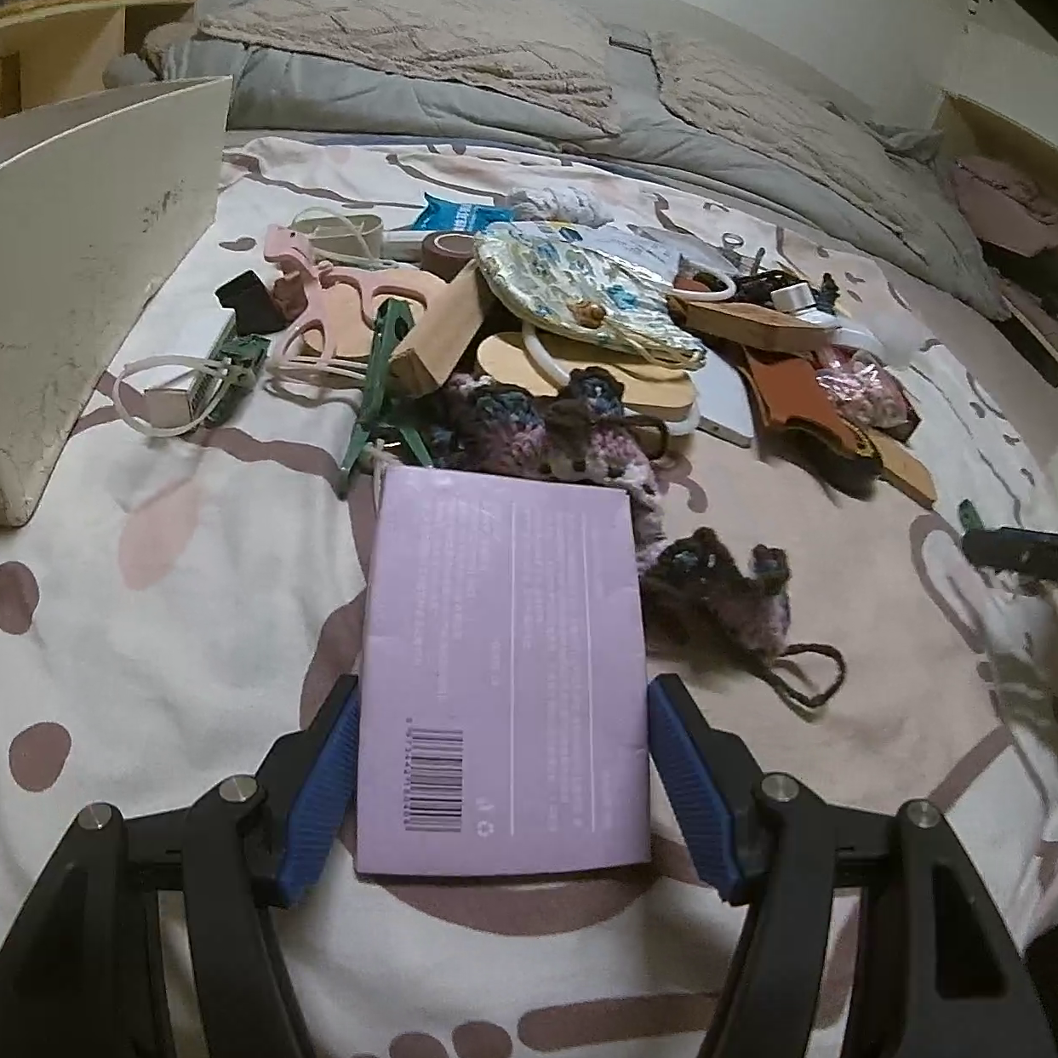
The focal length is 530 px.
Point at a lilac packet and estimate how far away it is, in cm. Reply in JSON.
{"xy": [500, 757], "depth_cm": 10.6}
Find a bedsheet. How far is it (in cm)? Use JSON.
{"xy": [122, 650], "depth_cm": 11.1}
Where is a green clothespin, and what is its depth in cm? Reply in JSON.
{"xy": [378, 415], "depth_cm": 16.9}
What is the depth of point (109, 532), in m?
0.133
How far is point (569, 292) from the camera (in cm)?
21.1
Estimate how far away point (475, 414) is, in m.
0.164
